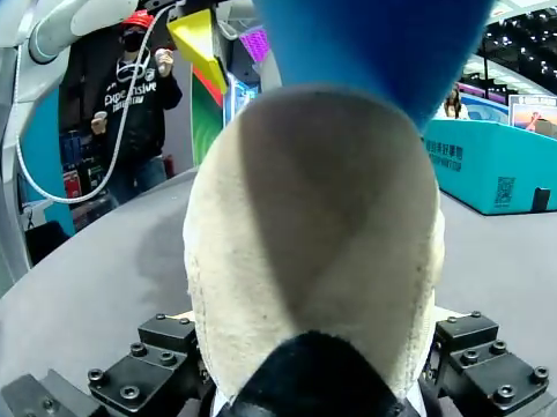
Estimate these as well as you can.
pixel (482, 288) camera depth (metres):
0.134
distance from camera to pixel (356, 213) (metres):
0.058
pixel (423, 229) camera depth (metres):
0.056
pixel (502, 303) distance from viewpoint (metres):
0.113
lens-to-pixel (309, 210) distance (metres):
0.060
